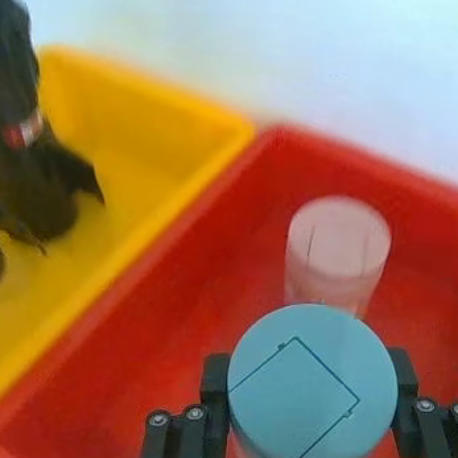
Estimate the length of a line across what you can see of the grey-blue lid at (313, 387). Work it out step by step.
Real size ≈ 4.6 cm
Edges: (227, 390), (397, 386)
Apparent size = √((397 − 227)² + (390 − 386)²) = 170 px
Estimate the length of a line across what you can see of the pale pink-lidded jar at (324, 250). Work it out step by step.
Real size ≈ 4.8 cm
Edges: (287, 244), (385, 262)
Apparent size = √((385 − 287)² + (262 − 244)²) = 100 px
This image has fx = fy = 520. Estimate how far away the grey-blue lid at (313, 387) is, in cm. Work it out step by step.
Depth = focal length × real size ÷ apparent size = 520 × 4.6 ÷ 170 = 14.1 cm
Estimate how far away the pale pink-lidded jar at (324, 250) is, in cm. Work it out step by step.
Depth = focal length × real size ÷ apparent size = 520 × 4.8 ÷ 100 = 25.0 cm
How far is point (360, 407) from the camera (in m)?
0.14
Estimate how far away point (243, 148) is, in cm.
31.3
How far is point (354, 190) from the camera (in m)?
0.32
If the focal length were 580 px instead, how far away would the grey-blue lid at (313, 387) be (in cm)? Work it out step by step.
Depth = focal length × real size ÷ apparent size = 580 × 4.6 ÷ 170 = 15.7 cm
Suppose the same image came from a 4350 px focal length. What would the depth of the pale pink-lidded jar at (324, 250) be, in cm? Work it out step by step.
Depth = focal length × real size ÷ apparent size = 4350 × 4.8 ÷ 100 = 208.8 cm
